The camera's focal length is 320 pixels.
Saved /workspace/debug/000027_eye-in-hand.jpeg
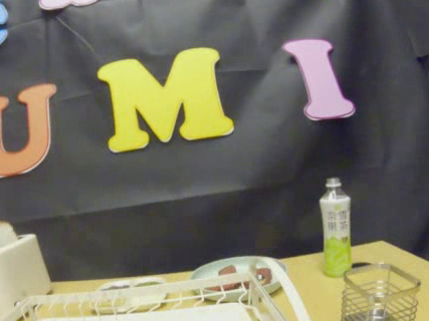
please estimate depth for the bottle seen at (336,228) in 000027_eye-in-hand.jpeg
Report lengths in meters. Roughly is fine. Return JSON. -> {"value_m": 0.57}
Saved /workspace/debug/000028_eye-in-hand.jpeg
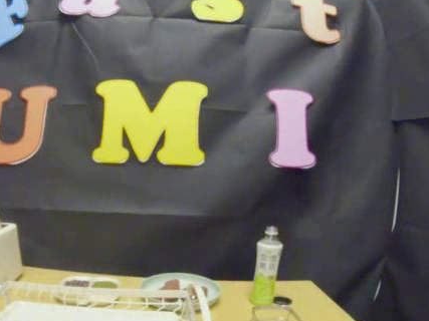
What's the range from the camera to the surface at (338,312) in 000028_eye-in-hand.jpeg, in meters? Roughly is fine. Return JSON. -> {"value_m": 0.66}
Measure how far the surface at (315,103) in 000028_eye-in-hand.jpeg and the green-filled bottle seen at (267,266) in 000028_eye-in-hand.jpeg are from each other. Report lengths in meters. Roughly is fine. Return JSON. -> {"value_m": 0.64}
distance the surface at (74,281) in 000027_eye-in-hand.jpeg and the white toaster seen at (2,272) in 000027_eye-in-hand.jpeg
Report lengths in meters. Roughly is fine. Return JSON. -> {"value_m": 0.33}
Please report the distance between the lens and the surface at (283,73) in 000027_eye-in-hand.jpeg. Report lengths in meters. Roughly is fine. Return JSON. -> {"value_m": 0.88}
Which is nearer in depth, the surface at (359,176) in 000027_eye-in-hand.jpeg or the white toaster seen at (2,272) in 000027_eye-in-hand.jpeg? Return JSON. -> {"value": "white toaster seen at (2,272) in 000027_eye-in-hand.jpeg"}
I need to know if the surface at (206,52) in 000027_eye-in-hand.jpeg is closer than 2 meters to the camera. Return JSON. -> {"value": true}
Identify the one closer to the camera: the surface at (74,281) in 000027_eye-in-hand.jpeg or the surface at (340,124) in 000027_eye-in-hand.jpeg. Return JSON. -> {"value": "surface at (74,281) in 000027_eye-in-hand.jpeg"}
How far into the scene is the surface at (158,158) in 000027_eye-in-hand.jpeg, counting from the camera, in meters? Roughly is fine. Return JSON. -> {"value_m": 0.84}
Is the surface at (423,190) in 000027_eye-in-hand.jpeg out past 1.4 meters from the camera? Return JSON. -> {"value": false}
